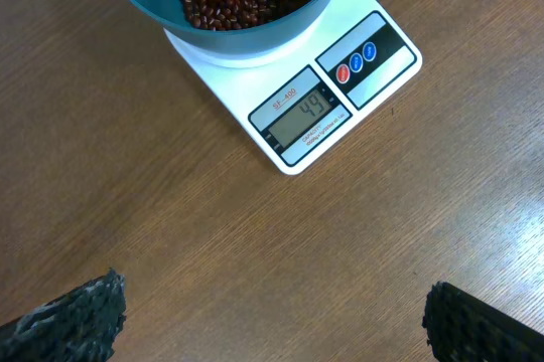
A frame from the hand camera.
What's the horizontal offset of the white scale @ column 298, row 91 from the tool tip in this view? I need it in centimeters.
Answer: With respect to the gripper tips, the lateral displacement of the white scale @ column 298, row 91 is 1.5 cm right.
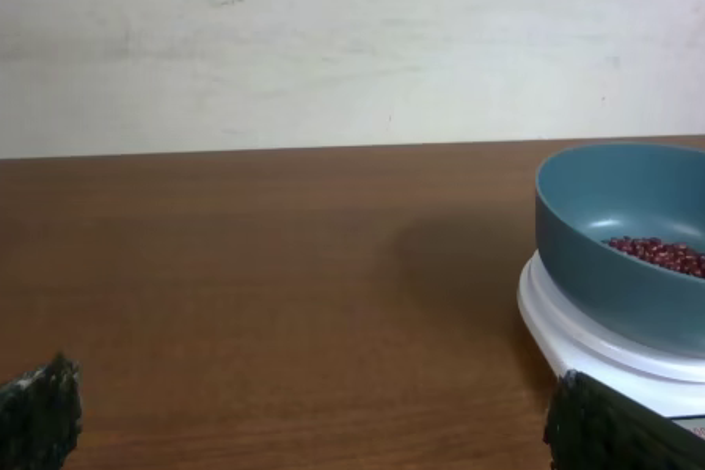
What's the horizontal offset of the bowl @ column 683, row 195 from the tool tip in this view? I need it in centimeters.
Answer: With respect to the gripper tips, the lateral displacement of the bowl @ column 683, row 195 is 25.5 cm right.
